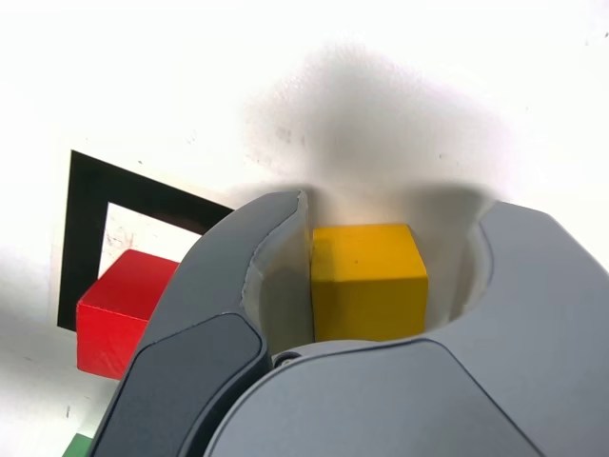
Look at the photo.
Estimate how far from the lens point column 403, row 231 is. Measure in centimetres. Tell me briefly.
About 15.2 cm.
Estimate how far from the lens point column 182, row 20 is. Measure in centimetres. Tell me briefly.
About 12.7 cm.
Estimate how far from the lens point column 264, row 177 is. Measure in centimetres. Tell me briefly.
About 15.3 cm.
